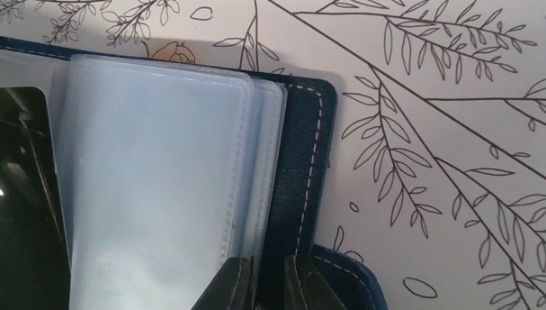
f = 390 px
depth of point (432, 97)
Roughly is fine. -> approximately 91 millimeters
depth of point (325, 305)
Roughly is fine. -> approximately 68 millimeters
depth of point (463, 205)
Roughly is fine. -> approximately 90 millimeters
depth of point (479, 27)
Roughly is fine. -> approximately 87 millimeters
depth of point (237, 259)
Roughly is fine. -> approximately 91 millimeters
depth of point (98, 207)
Roughly is fine. -> approximately 105 millimeters
What's the camera depth reading for point (412, 47)? Roughly is fine. -> approximately 92 millimeters
In three-dimensional space, how far apart are point (463, 205) and point (98, 207)? Roughly is fine. -> approximately 93 millimeters
